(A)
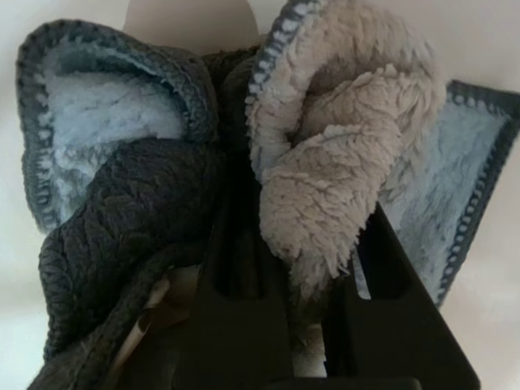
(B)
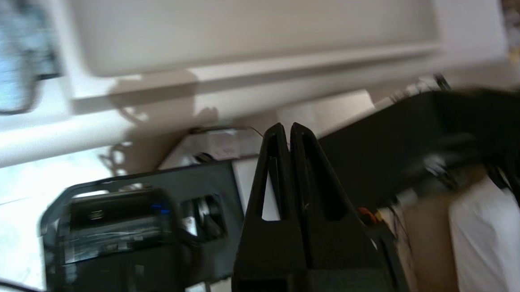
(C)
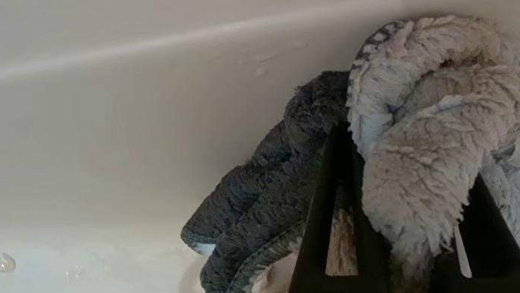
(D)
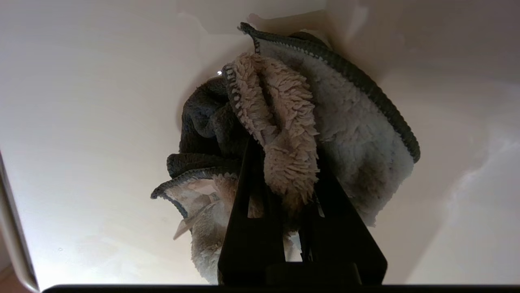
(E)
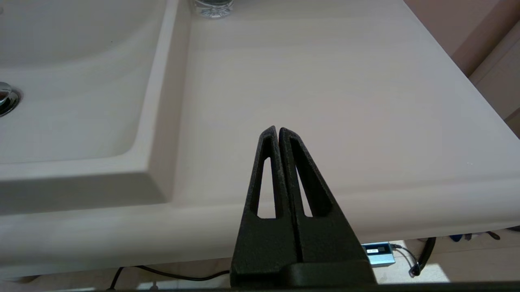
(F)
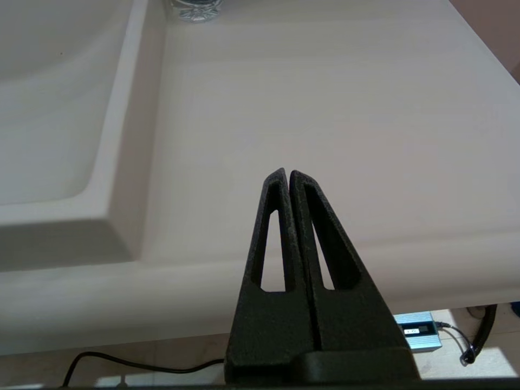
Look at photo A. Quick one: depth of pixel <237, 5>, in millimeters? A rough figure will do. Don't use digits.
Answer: One hundred twenty-two millimetres.
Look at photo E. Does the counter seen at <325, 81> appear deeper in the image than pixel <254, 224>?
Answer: Yes.
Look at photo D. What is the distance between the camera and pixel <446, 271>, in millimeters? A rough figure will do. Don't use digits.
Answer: Two hundred fifty-one millimetres.
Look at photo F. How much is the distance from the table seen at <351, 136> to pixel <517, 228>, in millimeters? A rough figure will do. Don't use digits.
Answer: One hundred forty-eight millimetres.
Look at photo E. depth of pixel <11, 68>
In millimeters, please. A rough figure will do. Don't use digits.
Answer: Four hundred thirty-seven millimetres.
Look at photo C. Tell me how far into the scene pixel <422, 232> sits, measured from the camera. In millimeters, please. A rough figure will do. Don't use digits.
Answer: Eighty-four millimetres.
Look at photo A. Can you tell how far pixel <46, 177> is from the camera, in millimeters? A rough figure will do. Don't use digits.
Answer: One hundred fifteen millimetres.
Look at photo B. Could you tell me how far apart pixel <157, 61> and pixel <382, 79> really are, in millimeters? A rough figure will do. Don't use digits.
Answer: Three hundred seventy-four millimetres.
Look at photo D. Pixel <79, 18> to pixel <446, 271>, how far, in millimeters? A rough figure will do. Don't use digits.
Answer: Three hundred sixty-six millimetres.
